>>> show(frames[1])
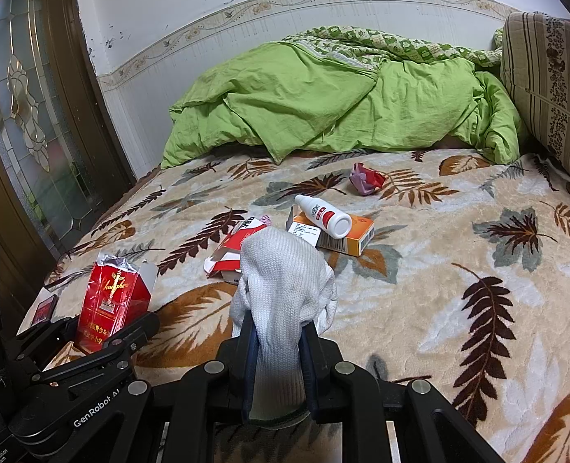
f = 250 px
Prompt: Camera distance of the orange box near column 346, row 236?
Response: About 27.8 cm.

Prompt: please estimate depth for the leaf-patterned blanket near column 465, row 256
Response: About 23.4 cm.

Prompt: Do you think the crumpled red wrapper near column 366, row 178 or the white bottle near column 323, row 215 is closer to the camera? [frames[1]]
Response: The white bottle.

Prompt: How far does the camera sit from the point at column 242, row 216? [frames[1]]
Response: About 40.6 cm.

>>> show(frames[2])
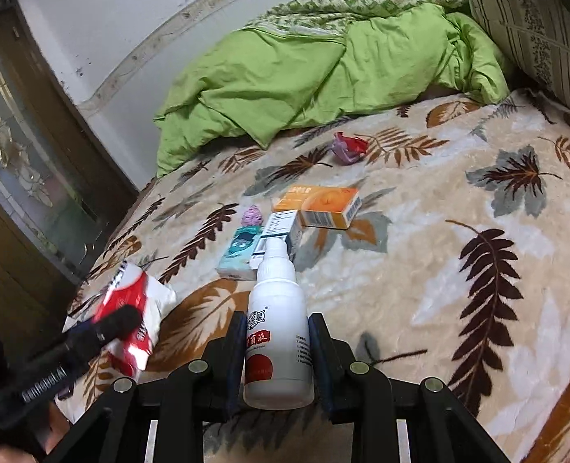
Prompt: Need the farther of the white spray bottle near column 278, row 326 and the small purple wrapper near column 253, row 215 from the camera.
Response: The small purple wrapper.

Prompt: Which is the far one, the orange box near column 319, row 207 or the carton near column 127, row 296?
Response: The orange box.

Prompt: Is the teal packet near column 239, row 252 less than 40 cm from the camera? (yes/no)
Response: Yes.

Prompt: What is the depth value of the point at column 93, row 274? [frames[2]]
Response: About 51.1 cm.

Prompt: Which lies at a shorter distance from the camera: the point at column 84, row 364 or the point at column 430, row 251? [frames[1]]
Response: The point at column 84, row 364.

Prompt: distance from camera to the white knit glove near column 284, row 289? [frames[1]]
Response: About 10.3 cm.

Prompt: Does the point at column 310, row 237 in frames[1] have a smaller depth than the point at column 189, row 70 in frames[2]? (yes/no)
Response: Yes.

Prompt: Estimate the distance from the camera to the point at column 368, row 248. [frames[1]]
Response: About 28.8 cm.

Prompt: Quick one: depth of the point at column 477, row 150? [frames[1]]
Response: About 46.1 cm.

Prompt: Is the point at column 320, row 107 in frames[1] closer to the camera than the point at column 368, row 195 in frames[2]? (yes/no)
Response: No.

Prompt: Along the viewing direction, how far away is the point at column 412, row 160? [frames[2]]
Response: About 31.7 cm.

